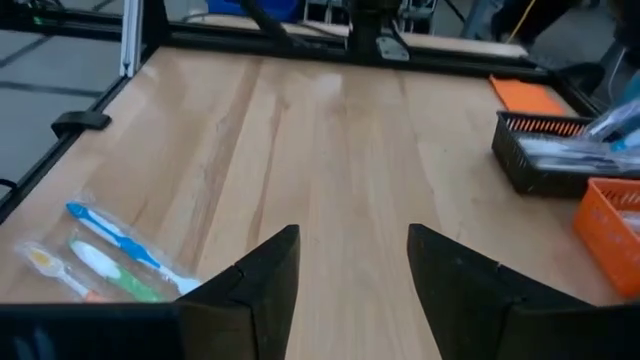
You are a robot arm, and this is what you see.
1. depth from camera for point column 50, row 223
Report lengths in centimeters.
29.6
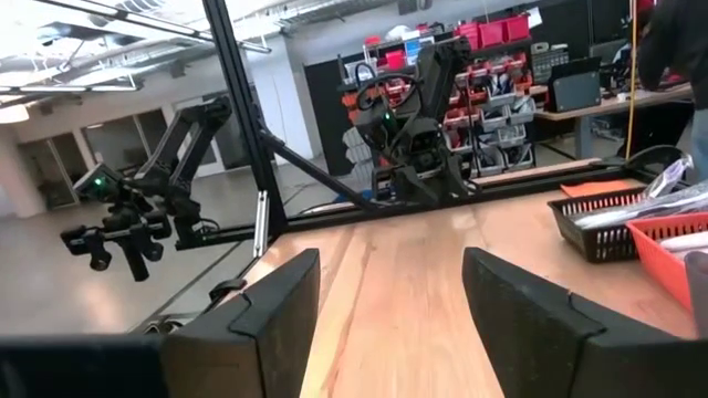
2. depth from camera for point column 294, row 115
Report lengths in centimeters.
476.0
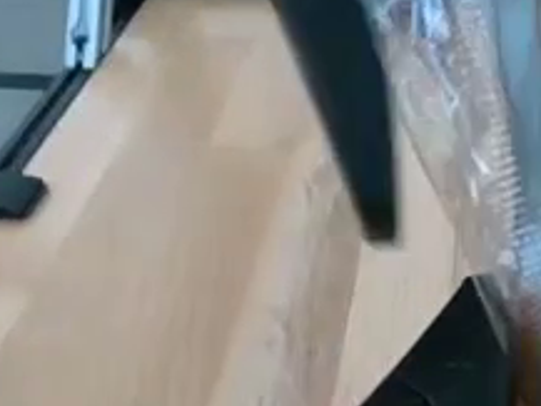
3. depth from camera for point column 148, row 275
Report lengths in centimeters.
38.0
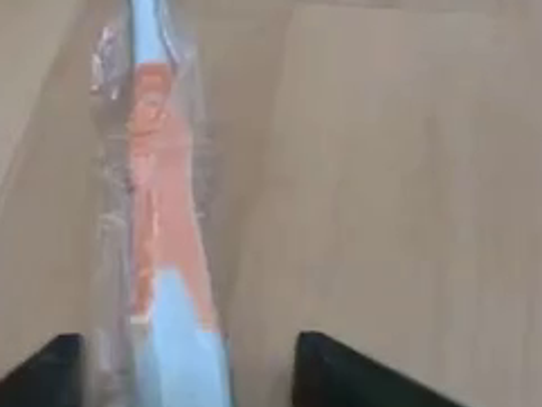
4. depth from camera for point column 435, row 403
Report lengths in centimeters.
8.4
